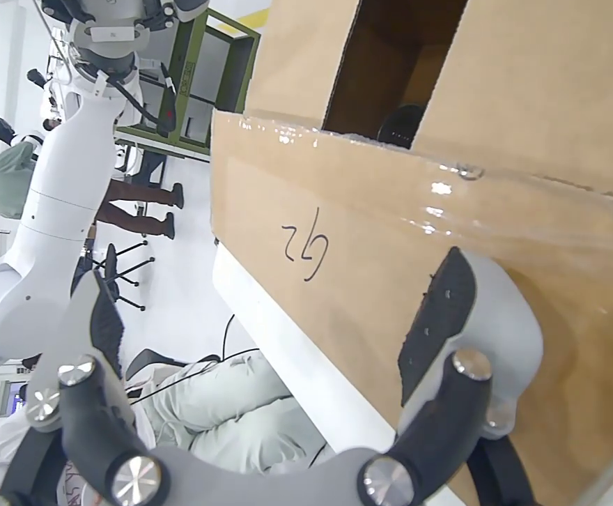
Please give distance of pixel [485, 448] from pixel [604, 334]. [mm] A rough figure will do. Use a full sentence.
The actual distance between pixel [485, 448] and pixel [604, 334] is close to 41 mm.
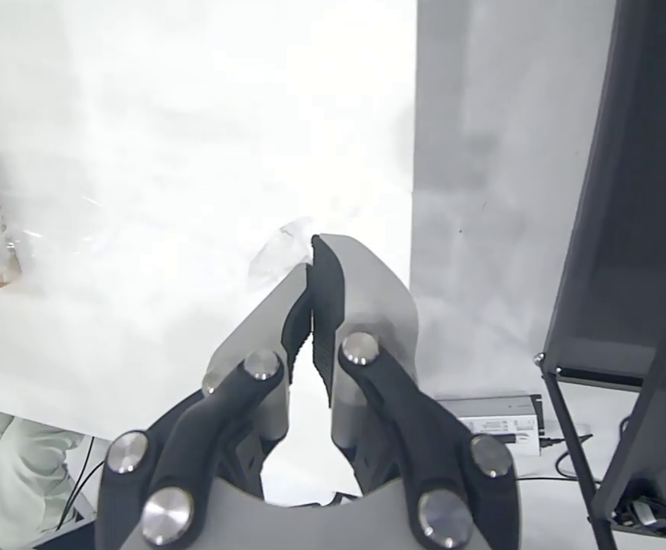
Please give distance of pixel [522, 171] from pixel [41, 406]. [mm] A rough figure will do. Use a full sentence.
The actual distance between pixel [522, 171] and pixel [41, 406] is close to 886 mm.
